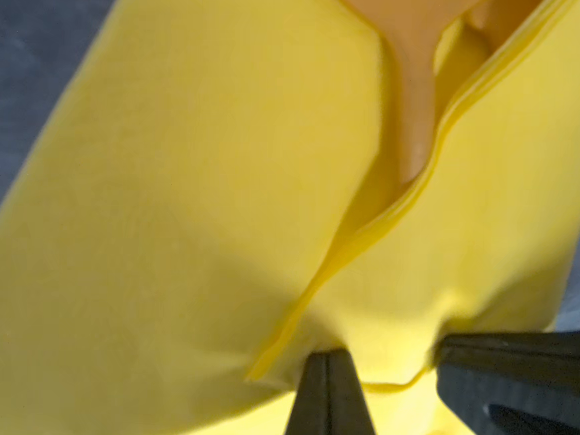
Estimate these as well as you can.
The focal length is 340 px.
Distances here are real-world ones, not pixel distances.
spatial distance the spot at (469, 333) to the spot at (317, 96): 80mm
napkin position in the image: (199, 197)
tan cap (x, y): not in the image
